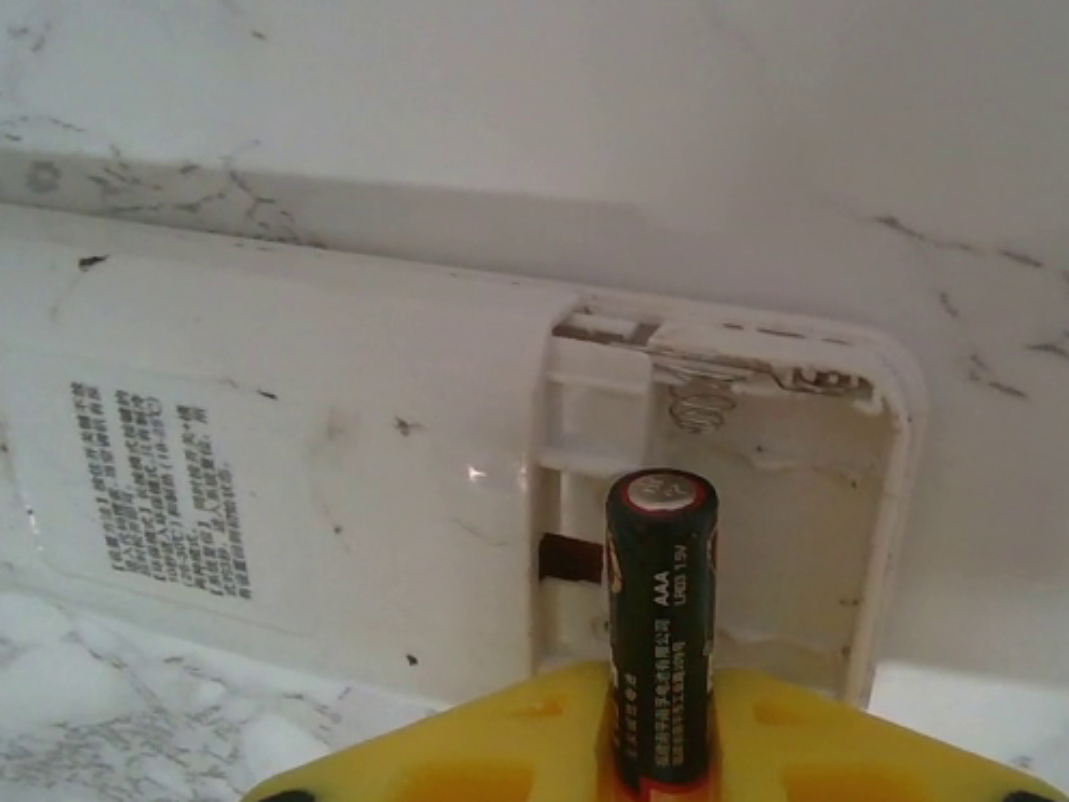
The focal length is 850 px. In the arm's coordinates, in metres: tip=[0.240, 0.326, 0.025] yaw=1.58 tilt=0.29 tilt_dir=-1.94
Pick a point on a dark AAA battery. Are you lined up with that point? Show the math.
Dark AAA battery: pixel (660, 611)
Where the gripper would land: (662, 707)
Gap right in the picture ≈ 0.002 m
Gap up in the picture ≈ 0.020 m
Picture right, in the arm's axes = (cos(yaw), sin(yaw)) = (cos(1.58), sin(1.58)) = (-0.009, 1.000)
Picture up, in the arm's axes = (-sin(yaw), cos(yaw)) = (-1.000, -0.009)
Move = gap right * picture right + gap up * picture up = 0.002 * (-0.009, 1.000) + 0.020 * (-1.000, -0.009) = (-0.020, 0.002) m
Target = tip + move = (0.240, 0.326) + (-0.020, 0.002) = (0.220, 0.328) m
Length of the move = sqrt((-0.020)^2 + 0.002^2) = 0.02010 m
Lined up (within 0.02 m)? 0.02010 >= 0.02, so no
